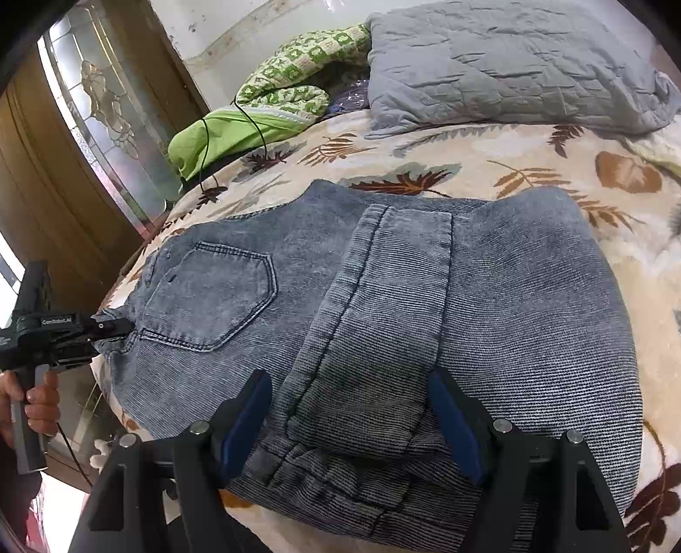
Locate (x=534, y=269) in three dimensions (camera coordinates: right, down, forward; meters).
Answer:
(0.101, -0.006, 0.115)

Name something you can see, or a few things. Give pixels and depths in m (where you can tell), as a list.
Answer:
- grey quilted pillow (497, 66)
- back pocket (211, 295): 0.200 m

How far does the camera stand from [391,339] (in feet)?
0.410

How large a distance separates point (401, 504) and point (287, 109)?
66.2cm

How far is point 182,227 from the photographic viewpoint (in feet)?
1.497

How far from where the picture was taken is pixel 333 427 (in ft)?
0.326

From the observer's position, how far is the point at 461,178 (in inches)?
9.87

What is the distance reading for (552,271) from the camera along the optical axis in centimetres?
10.7

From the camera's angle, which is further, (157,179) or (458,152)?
(157,179)

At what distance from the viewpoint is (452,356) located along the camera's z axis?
4.39 inches

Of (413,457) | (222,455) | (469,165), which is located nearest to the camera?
(222,455)

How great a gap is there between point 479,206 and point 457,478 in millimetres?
177

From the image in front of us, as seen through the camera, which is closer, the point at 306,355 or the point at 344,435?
the point at 344,435

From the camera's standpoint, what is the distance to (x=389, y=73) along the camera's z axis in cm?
38.0

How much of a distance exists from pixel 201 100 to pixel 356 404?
4.389ft

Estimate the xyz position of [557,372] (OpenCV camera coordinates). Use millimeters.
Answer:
(88, 37, 78)

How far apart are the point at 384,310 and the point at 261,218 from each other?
0.179 m

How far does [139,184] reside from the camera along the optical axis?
785 mm
